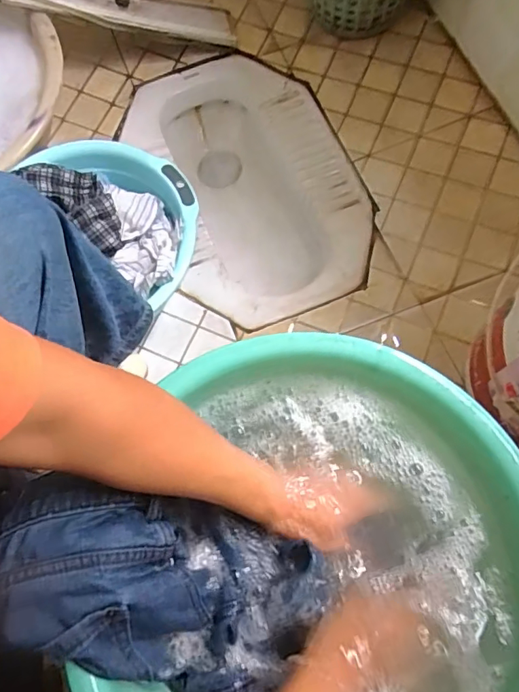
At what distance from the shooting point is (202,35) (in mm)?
987

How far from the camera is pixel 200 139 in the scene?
1065 mm

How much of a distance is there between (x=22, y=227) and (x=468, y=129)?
88.1 cm

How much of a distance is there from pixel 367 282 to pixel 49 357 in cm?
68.1

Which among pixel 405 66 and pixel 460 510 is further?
pixel 405 66

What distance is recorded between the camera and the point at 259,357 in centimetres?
42.2

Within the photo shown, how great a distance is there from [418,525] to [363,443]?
0.254 ft

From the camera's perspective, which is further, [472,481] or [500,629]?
[472,481]

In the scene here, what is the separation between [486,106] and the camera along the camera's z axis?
97.7cm

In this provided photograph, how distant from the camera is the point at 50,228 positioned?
403 millimetres

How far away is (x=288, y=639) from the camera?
0.413 m

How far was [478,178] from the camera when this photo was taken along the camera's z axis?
930 millimetres

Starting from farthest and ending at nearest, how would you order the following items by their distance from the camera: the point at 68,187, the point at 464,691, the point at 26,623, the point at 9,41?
the point at 9,41 → the point at 68,187 → the point at 464,691 → the point at 26,623

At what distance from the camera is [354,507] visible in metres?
0.425

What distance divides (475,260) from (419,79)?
418mm

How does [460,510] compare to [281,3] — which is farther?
[281,3]

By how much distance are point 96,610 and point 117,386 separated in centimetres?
16.1

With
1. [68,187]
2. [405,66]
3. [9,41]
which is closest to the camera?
[68,187]

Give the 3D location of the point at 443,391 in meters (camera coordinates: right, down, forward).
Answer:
(0.145, 0.036, 0.412)

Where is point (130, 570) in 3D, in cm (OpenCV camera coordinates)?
(-9.4, 16.3, 36.2)

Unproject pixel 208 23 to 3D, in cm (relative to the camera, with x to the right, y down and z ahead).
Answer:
(-10.1, -61.9, 97.1)

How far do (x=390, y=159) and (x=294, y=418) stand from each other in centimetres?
69.1

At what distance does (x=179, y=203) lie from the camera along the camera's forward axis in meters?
0.781
